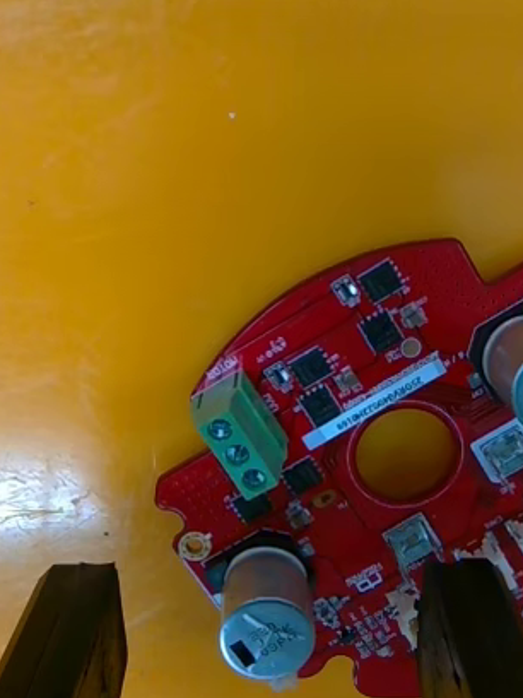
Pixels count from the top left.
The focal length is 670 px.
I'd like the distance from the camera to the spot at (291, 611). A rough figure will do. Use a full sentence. The spot at (291, 611) has a depth from the camera of 0.11 meters.
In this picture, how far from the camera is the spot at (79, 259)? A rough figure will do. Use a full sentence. The spot at (79, 259) appears at a camera distance of 0.11 meters.
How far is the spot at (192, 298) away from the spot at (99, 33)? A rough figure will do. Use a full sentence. As the crow flies, the spot at (192, 298) to the spot at (99, 33) is 0.04 meters.
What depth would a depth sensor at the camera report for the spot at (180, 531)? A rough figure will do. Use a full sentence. Looking through the camera, the spot at (180, 531) is about 0.14 meters away.
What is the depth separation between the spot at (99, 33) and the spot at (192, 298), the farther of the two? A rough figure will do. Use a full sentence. Subtracting the depth of the spot at (99, 33) from that of the spot at (192, 298) gives 0.02 meters.
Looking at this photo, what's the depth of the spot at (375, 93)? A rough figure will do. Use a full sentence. The camera is separated from the spot at (375, 93) by 0.10 meters.
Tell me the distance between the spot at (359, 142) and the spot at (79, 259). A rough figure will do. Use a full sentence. The estimated distance from the spot at (79, 259) to the spot at (359, 142) is 0.05 meters.
